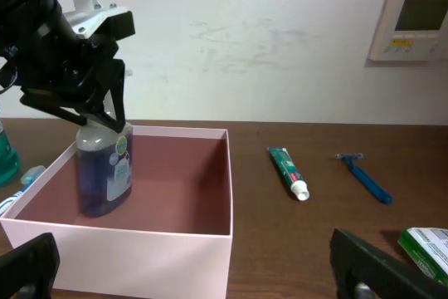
### In its own camera frame, must the tool tip rise or drop to point straight at the container at (124, 250)?
Down

### What distance along the pointing axis separates the jaws from the blue bottle at (104, 175)? Roughly is fine.
About 21 cm

### What lateral offset separates the blue bottle at (104, 175) from the gripper's fingertips? Roughly is fine.
10 cm left

### From the fingertips, how far forward (along the gripper axis) is the container at (124, 250)? Roughly is fine.
About 9 cm

### The container at (124, 250) is to the right of the end effector, true?
No

